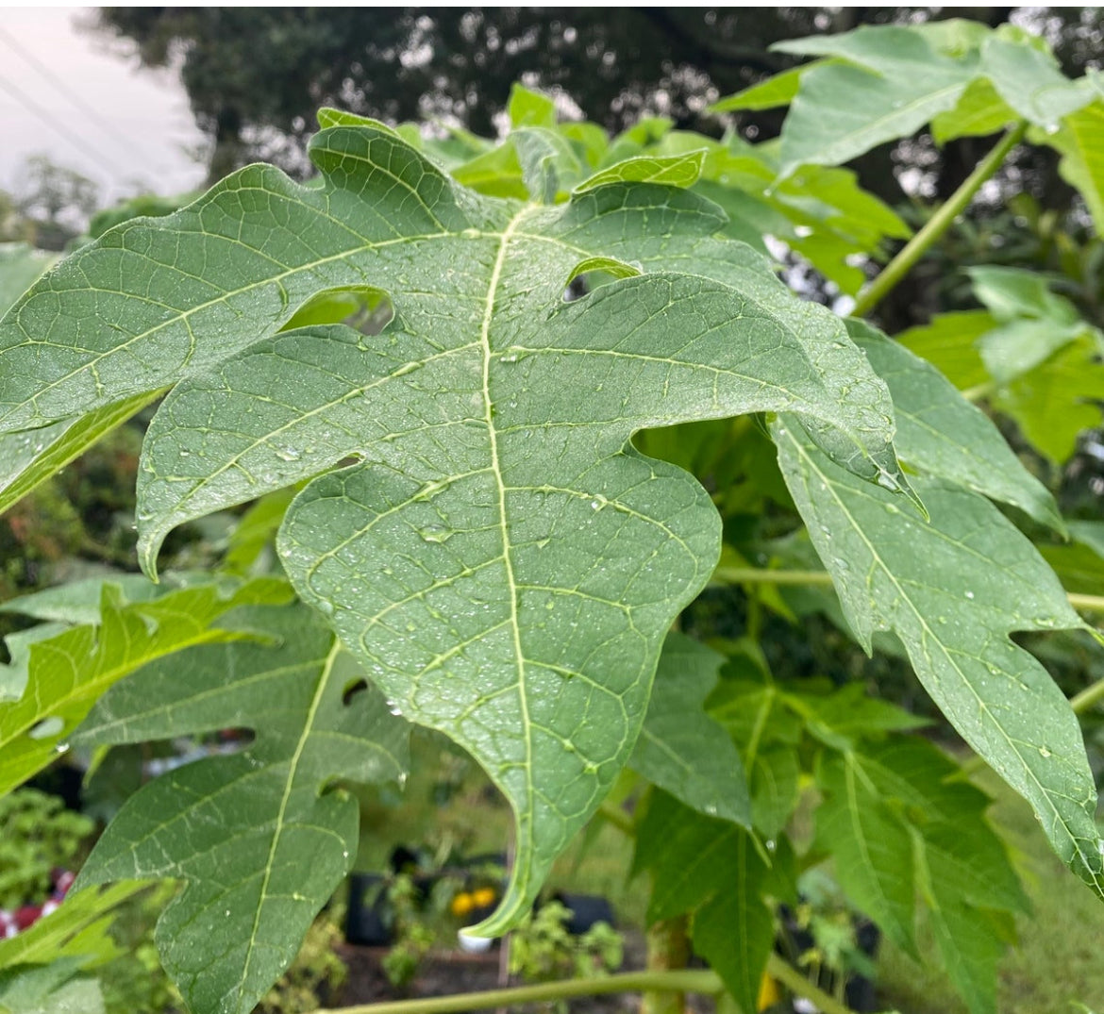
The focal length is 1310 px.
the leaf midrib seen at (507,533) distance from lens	44.0 centimeters
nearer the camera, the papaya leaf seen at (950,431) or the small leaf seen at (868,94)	the papaya leaf
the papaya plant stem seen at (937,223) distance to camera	79.4 centimeters
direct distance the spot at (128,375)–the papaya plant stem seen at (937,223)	51.4 centimeters
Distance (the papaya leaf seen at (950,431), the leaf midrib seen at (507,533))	24.6 centimeters
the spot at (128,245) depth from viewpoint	49.5 centimeters
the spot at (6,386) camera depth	47.4 centimeters
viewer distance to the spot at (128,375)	48.1 centimeters
